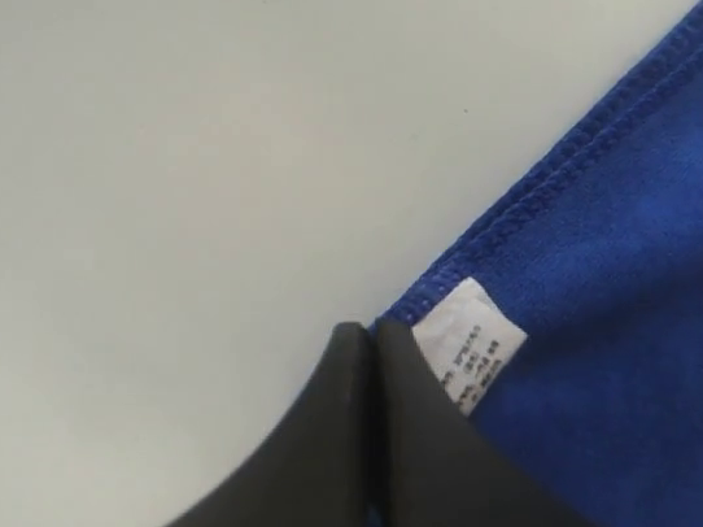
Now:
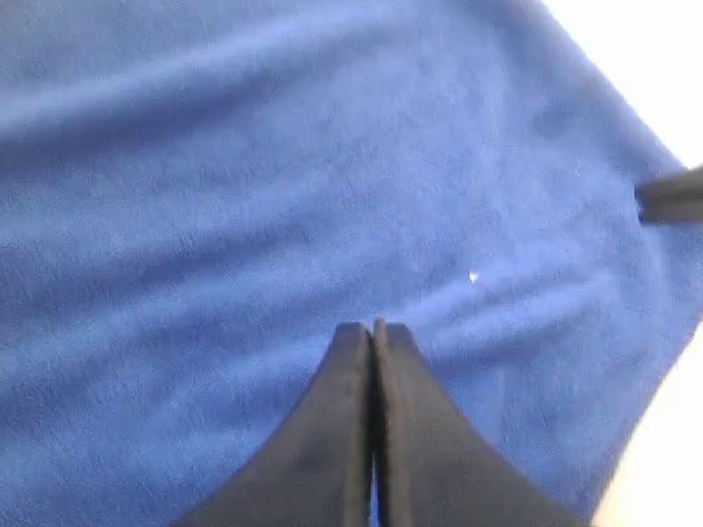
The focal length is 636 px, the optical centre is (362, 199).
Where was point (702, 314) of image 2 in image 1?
out of view
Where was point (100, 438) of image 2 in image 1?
out of view
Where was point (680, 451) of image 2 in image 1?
out of view
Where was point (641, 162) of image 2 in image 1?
out of view
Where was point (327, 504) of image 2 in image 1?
on the gripper
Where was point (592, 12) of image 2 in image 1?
out of view
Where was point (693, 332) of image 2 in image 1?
out of view
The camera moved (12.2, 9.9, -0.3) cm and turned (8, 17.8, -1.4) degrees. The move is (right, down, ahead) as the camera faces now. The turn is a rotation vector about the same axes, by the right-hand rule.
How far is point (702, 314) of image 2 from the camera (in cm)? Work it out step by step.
Same point in image 1: out of view, so can't triangulate
Estimated depth ≈ 31.1 cm
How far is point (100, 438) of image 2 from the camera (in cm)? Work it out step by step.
Same point in image 1: out of view, so can't triangulate
Estimated depth ≈ 18.5 cm
